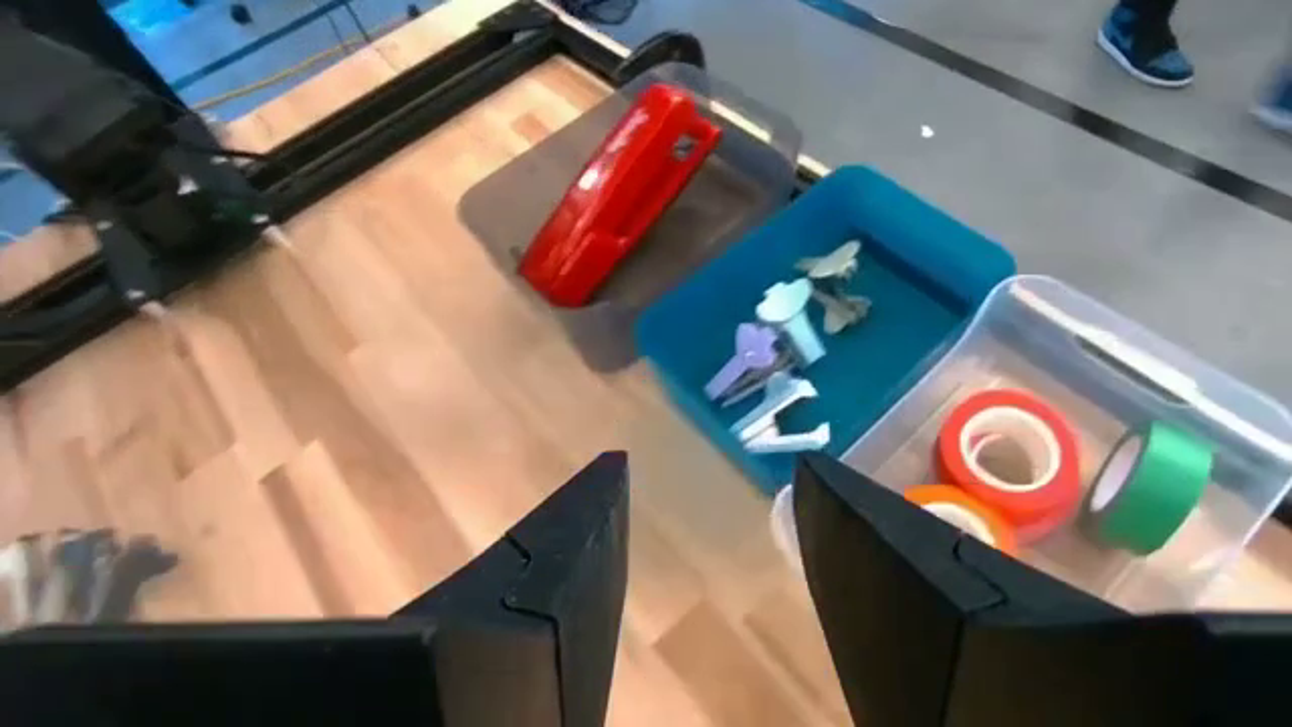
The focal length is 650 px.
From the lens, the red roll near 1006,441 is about 32.3 centimetres away.
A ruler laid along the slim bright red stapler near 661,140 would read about 16.2 centimetres.
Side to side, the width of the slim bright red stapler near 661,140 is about 5.9 centimetres.
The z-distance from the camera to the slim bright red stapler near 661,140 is 42.6 centimetres.
